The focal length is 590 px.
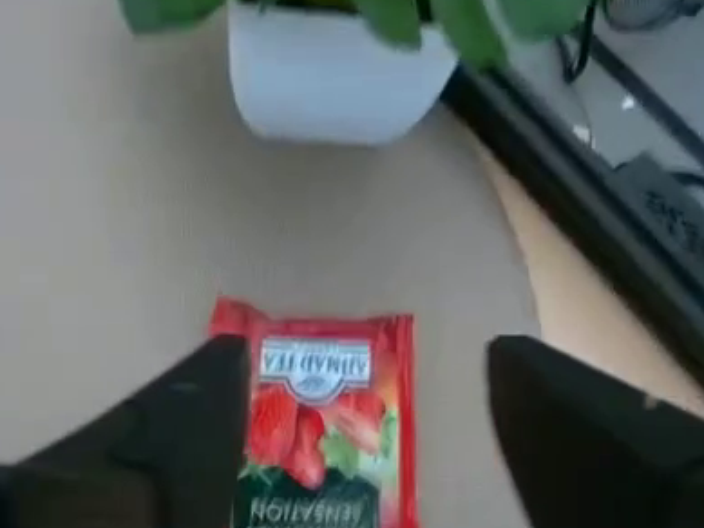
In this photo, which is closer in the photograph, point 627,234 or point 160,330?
point 160,330

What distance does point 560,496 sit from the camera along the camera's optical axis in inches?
3.27

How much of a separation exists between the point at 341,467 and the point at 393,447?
1.6cm

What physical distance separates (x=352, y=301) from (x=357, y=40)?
0.260 feet

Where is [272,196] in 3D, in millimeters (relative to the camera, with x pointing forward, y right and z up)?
(201, -28, 24)

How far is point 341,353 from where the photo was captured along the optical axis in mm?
180

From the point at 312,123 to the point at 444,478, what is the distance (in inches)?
4.74

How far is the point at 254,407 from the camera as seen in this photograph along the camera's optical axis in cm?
16.9

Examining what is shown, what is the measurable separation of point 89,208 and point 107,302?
34 mm

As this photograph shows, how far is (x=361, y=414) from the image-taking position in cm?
17.4

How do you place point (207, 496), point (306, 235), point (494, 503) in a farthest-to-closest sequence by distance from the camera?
point (306, 235) → point (494, 503) → point (207, 496)

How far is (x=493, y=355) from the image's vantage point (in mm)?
105

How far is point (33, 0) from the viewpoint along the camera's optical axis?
0.706ft

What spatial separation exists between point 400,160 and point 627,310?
0.309ft

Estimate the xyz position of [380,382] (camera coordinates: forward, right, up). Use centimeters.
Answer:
(17.9, 0.8, -3.6)

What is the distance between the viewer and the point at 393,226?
0.666 ft

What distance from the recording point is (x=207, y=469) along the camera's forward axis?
0.076m

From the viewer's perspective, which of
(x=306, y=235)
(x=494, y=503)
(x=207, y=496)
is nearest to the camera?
(x=207, y=496)

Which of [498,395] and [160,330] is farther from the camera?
[160,330]

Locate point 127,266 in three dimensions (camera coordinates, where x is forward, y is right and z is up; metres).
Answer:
(0.183, -0.072, -0.001)

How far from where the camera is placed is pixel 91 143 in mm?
197

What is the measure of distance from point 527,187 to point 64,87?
6.78 inches

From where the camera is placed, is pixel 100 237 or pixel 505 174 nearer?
pixel 100 237
